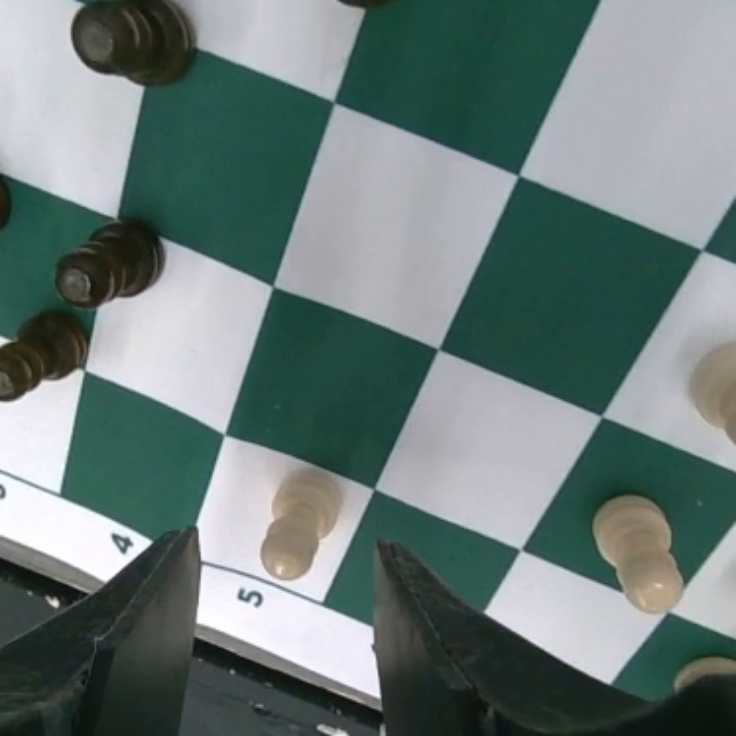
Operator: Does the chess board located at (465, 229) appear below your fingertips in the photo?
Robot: no
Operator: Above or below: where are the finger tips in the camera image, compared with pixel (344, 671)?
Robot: above
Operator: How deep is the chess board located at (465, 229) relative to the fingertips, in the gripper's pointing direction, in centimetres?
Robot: 4.9 centimeters
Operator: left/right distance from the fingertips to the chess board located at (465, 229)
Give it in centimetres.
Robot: right: 3.5 centimeters
